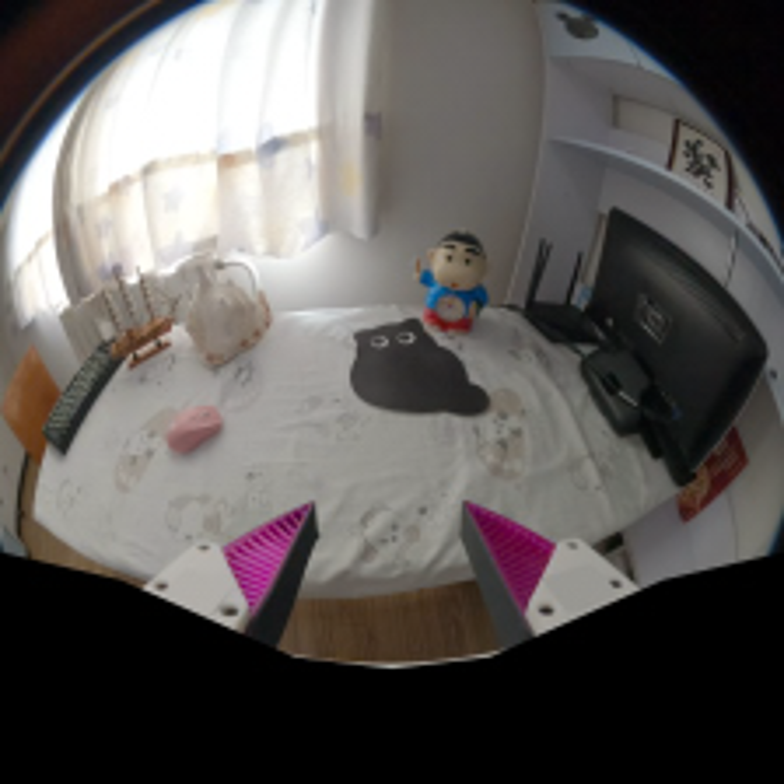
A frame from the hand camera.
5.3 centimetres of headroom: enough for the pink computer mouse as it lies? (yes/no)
yes
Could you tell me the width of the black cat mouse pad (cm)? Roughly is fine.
18
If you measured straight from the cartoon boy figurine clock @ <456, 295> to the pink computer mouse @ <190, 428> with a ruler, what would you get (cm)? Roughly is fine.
49
